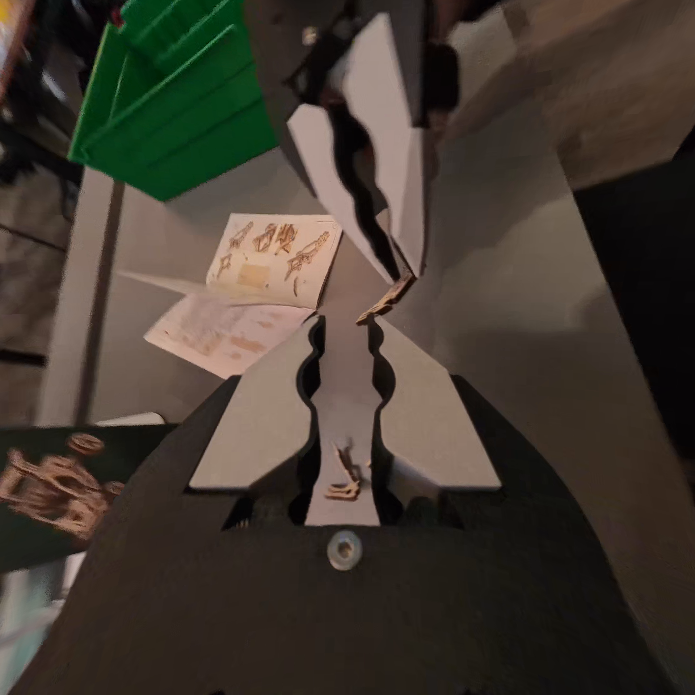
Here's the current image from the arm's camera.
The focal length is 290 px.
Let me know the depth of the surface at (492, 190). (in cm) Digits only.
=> 20.3
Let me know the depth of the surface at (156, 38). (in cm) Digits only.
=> 39.2
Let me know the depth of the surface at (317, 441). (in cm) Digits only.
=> 7.6
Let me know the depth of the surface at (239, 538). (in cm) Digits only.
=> 5.1
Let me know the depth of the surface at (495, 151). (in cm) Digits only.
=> 20.8
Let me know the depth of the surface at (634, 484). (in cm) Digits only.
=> 14.0
